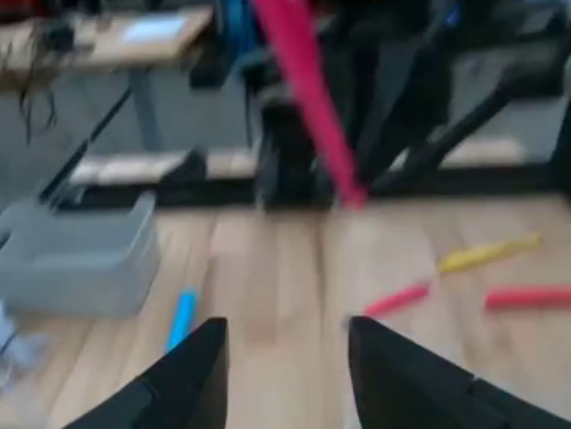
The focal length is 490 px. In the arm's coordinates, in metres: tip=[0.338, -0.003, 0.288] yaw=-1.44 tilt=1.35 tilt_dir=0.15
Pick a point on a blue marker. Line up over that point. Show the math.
Blue marker: pixel (188, 297)
Going straight down, the gripper lands: below the picture
Gap right in the picture ≈ -0.100 m
Gap up in the picture ≈ 0.355 m
Picture right, in the arm's axes = (cos(yaw), sin(yaw)) = (cos(-1.44), sin(-1.44)) = (0.130, -0.991)
Picture up, in the arm's axes = (-sin(yaw), cos(yaw)) = (0.991, 0.130)
Move = gap right × picture right + gap up × picture up = -0.100 × (0.130, -0.991) + 0.355 × (0.991, 0.130) = (0.339, 0.145) m
Goal = tip + move = (0.338, -0.003) + (0.339, 0.145) = (0.677, 0.142) m
Length of the move = √(0.339² + 0.145²) = 0.369 m
Lined up before the move (within 0.02 m)? 0.369 ≥ 0.02, so no
